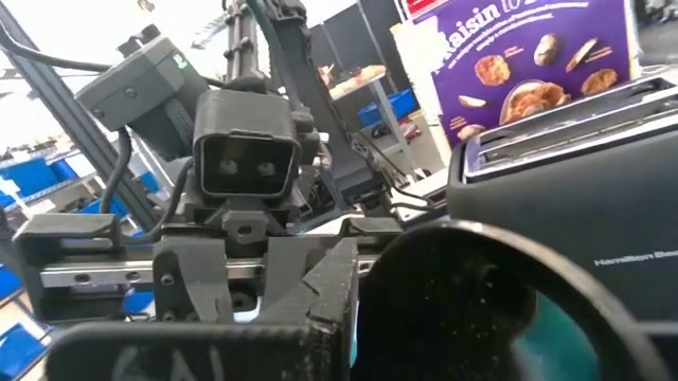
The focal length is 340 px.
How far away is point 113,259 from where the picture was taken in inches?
6.49

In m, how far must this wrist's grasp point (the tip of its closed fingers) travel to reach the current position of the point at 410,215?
0.499

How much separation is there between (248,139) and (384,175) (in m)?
0.462

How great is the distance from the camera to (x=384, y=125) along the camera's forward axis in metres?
3.350

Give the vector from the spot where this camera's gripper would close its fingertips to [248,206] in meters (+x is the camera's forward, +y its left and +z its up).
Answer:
(0.056, 0.055, 0.012)

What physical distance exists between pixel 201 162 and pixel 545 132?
0.845 feet

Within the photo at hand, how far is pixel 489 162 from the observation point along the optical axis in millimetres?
271

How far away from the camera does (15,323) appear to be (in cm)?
301.0

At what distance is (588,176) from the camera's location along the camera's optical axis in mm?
218

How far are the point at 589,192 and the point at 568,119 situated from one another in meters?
0.084

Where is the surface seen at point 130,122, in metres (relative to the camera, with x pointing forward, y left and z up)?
(0.182, 0.112, 0.038)

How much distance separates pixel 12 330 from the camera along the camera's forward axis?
2947 mm

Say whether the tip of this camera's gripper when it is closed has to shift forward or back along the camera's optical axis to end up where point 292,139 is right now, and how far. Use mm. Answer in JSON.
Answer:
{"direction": "forward", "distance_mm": 46}

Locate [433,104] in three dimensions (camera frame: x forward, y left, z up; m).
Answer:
(0.385, -0.104, 0.100)

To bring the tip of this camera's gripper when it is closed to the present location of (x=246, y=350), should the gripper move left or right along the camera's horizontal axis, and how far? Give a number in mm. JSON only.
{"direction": "left", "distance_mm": 20}

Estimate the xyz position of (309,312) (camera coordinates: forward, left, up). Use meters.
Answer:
(0.060, 0.005, -0.021)

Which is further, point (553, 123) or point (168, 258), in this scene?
point (553, 123)

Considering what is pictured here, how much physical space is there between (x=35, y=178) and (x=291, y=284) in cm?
398.5

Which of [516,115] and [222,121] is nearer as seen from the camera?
[222,121]

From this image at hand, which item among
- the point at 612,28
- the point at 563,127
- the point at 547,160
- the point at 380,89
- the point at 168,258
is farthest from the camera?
the point at 380,89

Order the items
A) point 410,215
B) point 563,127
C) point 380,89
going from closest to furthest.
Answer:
point 563,127
point 410,215
point 380,89

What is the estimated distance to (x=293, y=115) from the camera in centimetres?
17.2

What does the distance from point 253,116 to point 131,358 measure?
134mm

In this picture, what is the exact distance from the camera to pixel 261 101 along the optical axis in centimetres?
16.5

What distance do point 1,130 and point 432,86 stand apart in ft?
13.741

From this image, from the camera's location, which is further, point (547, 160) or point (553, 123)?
point (553, 123)

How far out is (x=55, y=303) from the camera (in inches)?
6.24
